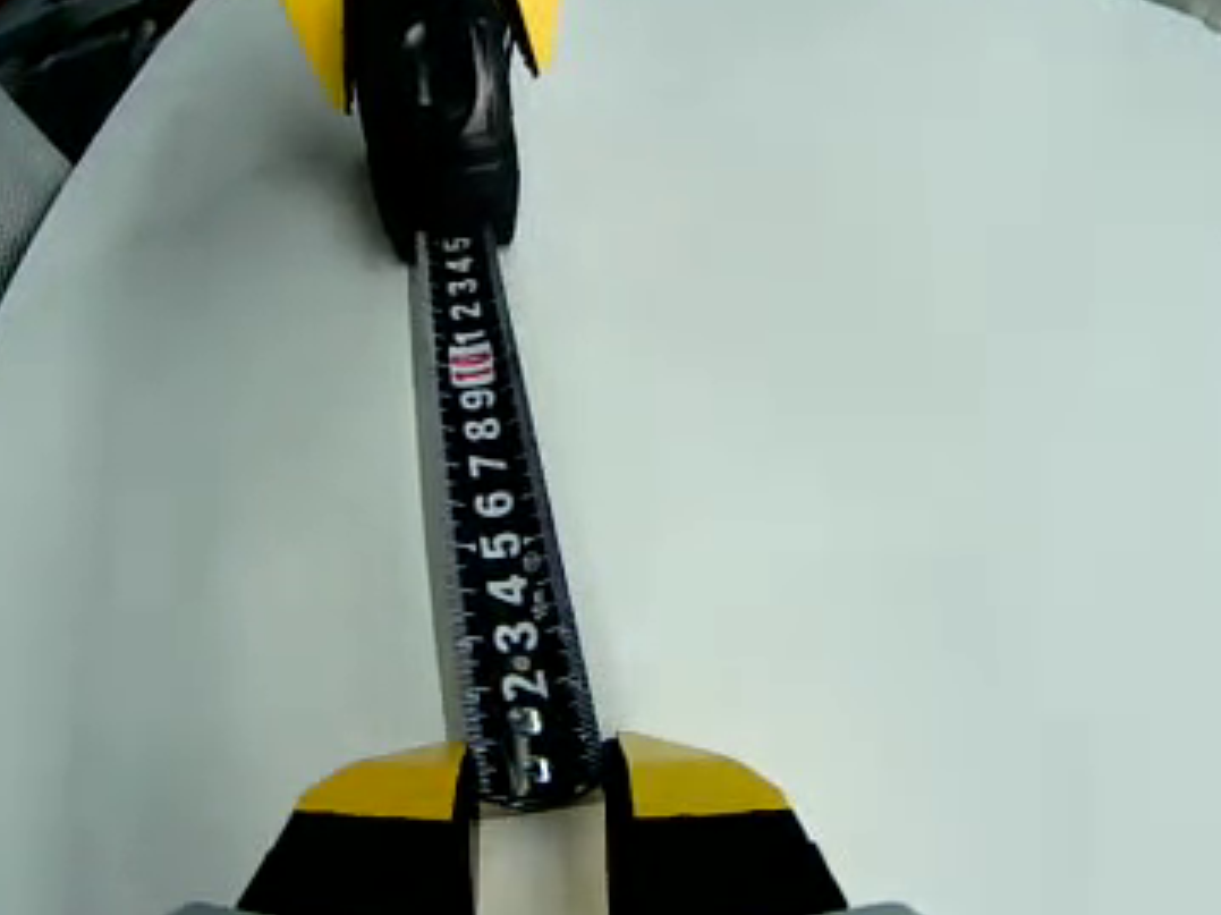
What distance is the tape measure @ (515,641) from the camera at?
Roughly 13 centimeters

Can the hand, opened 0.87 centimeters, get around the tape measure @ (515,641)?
No

